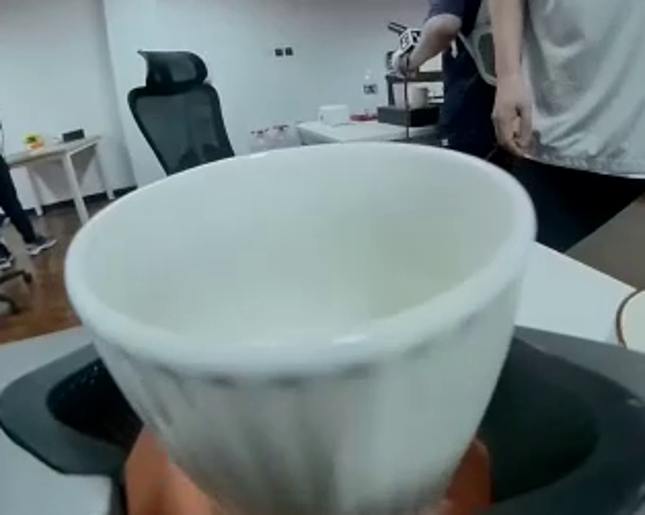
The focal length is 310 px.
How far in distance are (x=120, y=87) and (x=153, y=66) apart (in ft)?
7.48

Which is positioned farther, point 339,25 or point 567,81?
point 339,25

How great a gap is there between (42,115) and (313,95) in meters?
3.13

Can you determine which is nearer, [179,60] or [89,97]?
[179,60]

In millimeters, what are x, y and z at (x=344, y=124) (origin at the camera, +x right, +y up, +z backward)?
(102, 583, -1278)

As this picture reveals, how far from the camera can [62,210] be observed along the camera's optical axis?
281.9cm

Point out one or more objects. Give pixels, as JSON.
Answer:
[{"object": "white ribbed cup", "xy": [300, 296]}]

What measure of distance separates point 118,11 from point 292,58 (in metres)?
1.95

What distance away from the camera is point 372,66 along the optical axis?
3.20 m

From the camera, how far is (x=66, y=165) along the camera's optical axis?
2.07 m

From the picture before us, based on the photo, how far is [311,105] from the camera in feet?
10.66

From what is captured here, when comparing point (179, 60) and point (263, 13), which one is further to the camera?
point (263, 13)

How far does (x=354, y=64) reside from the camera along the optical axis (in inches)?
123.73

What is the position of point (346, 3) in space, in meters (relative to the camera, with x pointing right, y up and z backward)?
(0.320, 2.869, -2.768)

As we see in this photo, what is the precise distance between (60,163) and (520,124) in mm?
3887

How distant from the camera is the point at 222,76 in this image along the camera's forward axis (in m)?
2.82

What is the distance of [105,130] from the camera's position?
2694 millimetres

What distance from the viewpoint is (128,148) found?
274.2 cm
